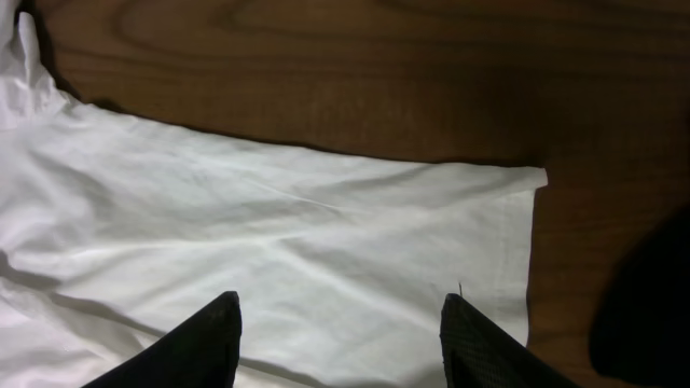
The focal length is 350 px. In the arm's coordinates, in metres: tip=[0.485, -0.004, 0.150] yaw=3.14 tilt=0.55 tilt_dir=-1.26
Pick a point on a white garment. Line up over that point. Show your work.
White garment: at (162, 215)
Going straight down, the gripper lands at: (384, 262)
Error right in the picture: about -0.181 m
Error up in the picture: about 0.035 m
Picture right, in the arm's axes = (cos(yaw), sin(yaw)) = (cos(3.14), sin(3.14)) = (-1.000, 0.002)
Picture up, in the arm's axes = (-sin(yaw), cos(yaw)) = (-0.002, -1.000)
Move = error right * picture right + error up * picture up = -0.181 * (-1.000, 0.002) + 0.035 * (-0.002, -1.000) = (0.181, -0.035) m
Goal = tip + move = (0.485, -0.004) + (0.181, -0.035) = (0.666, -0.039) m
Distance to move = sqrt(0.181^2 + (-0.035)^2) = 0.184 m
Already lined up (within 0.02 m)? 0.184 >= 0.02, so no
